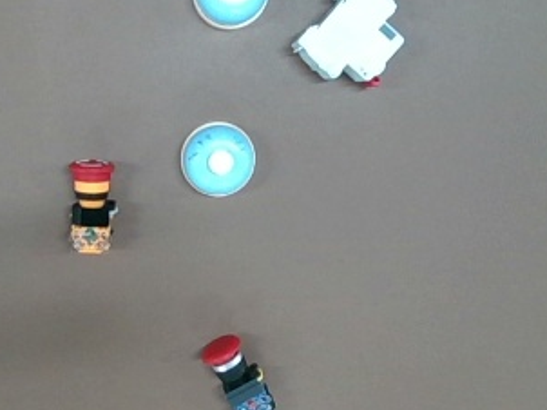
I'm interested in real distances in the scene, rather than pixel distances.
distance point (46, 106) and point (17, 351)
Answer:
Approximately 22.2 cm
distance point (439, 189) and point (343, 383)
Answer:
Approximately 19.6 cm
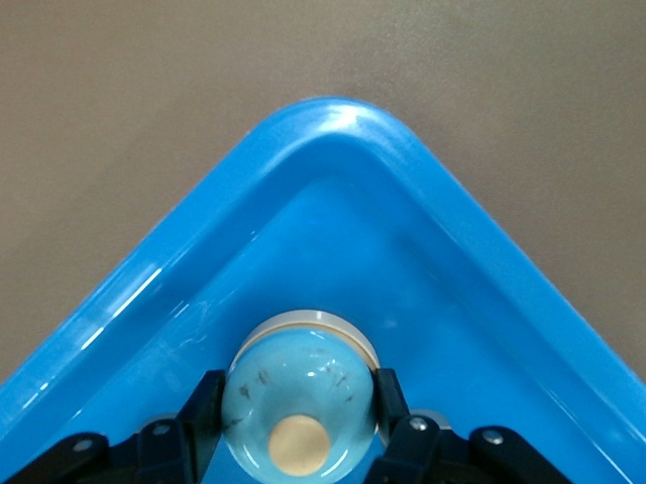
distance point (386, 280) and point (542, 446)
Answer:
Approximately 10.1 cm
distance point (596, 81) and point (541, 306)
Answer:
Approximately 9.7 cm
